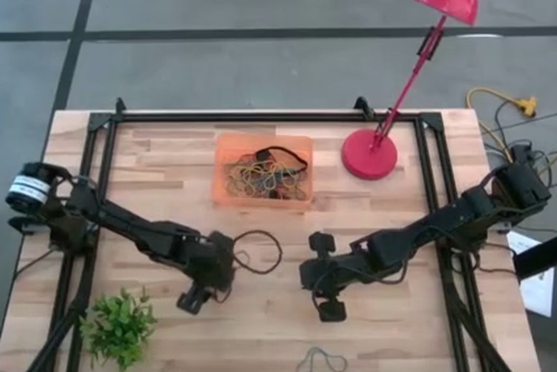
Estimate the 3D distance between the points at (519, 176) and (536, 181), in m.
0.025
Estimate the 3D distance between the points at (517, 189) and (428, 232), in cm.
15.4
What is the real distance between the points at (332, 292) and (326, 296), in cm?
1.7
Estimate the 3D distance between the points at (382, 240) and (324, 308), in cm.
19.9
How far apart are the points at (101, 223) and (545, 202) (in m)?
0.726
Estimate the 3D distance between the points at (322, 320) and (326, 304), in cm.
3.3
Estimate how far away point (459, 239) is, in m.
0.892
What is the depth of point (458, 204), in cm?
68.5
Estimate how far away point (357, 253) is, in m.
0.783
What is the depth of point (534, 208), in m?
0.656
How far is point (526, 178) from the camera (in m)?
0.668
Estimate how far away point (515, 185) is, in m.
0.674
